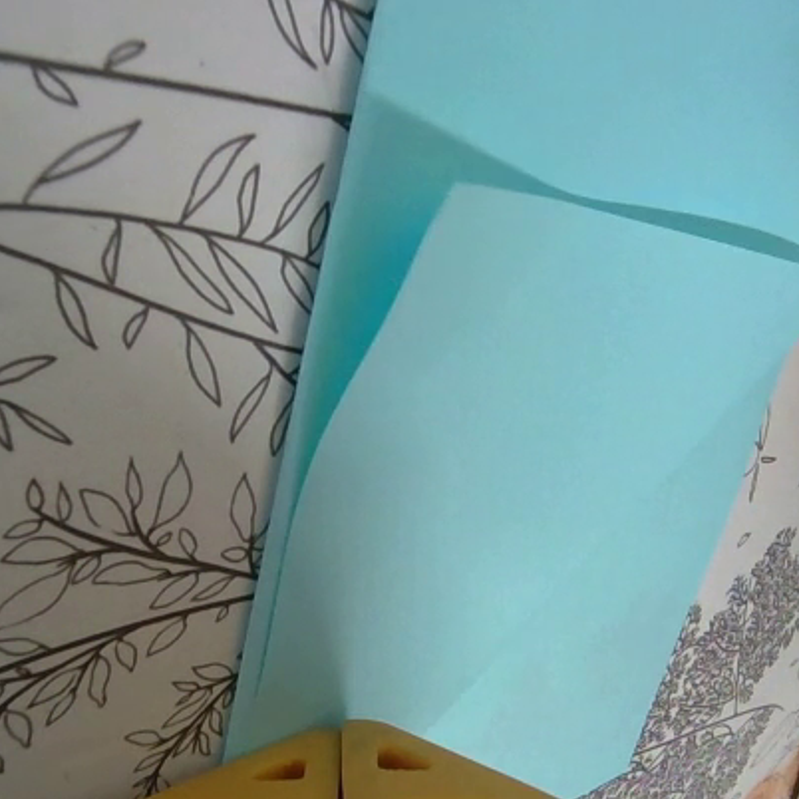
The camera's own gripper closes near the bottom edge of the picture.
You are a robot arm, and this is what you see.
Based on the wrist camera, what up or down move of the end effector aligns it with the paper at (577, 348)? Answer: In the wrist view, the vertical jog that puts the tool tip in line with the paper at (577, 348) is 46 mm up.
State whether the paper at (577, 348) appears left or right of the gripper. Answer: With respect to the fingers, the paper at (577, 348) is located on the right.
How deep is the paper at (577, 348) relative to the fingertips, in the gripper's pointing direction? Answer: The gripper's remaining advance to be level with the paper at (577, 348) is 18 mm.
